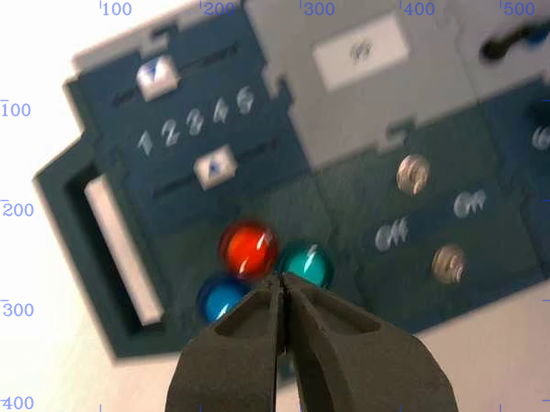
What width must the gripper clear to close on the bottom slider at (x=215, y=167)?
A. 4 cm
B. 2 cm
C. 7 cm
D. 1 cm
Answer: B.
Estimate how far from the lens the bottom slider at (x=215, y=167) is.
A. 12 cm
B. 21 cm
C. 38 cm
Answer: B.
